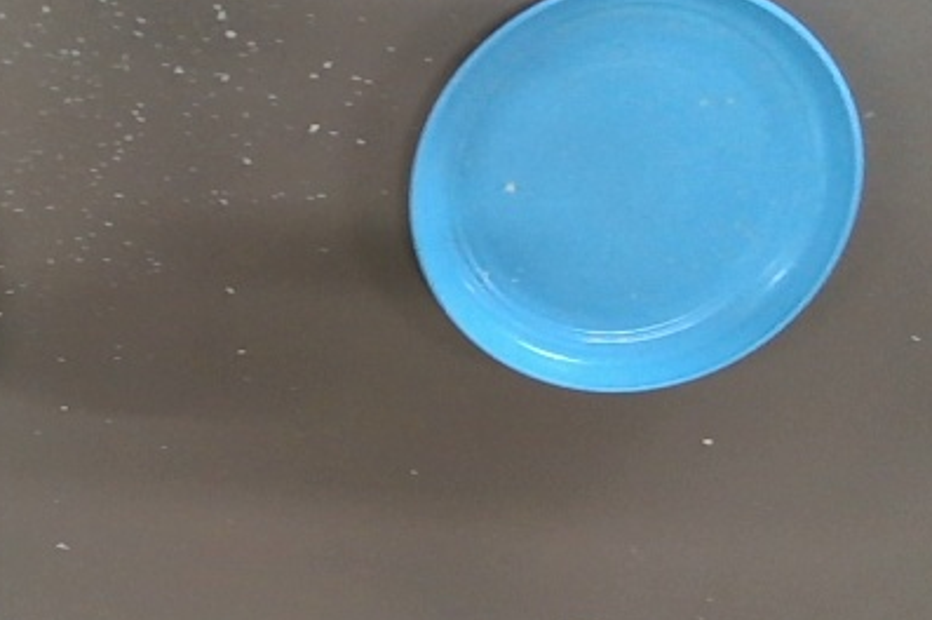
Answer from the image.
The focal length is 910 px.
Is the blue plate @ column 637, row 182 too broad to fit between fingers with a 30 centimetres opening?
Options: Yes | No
No
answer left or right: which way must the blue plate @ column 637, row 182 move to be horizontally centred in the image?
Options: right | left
left
